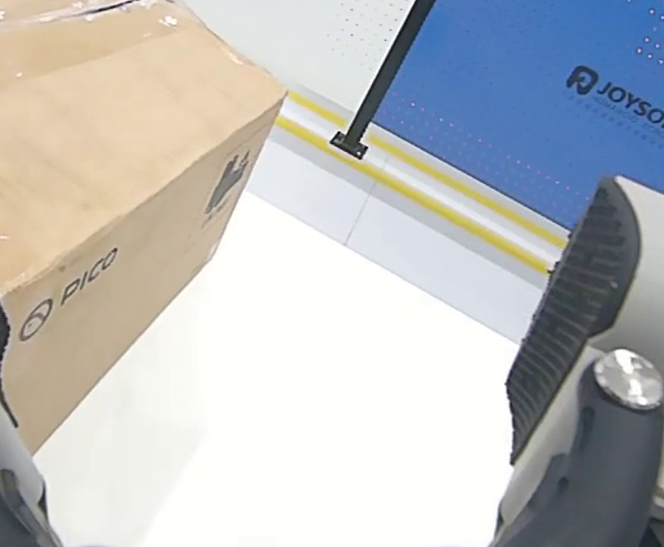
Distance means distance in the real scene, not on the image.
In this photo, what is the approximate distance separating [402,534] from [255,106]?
0.281m

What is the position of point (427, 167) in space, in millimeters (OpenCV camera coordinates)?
(357, -365, 2384)

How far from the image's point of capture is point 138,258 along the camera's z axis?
317 millimetres

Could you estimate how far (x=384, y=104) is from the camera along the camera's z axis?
7.464 feet

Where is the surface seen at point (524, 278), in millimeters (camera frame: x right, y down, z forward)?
(633, 41, 2157)

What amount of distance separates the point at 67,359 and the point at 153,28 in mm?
222

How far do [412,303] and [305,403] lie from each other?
0.177 m

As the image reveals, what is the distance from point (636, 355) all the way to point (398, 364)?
1.490 ft

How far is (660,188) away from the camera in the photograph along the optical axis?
7.123 feet

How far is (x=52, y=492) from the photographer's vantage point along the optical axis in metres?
0.350

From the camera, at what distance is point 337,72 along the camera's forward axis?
225.4 centimetres

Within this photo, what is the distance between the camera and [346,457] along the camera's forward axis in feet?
1.472

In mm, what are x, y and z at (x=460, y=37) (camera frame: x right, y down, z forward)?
(439, -776, 2085)

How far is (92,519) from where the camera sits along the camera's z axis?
0.350 meters

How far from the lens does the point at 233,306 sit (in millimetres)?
508

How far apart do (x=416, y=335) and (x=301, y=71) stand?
6.222 ft

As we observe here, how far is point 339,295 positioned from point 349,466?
6.47 inches

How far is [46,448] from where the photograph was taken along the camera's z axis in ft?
1.186
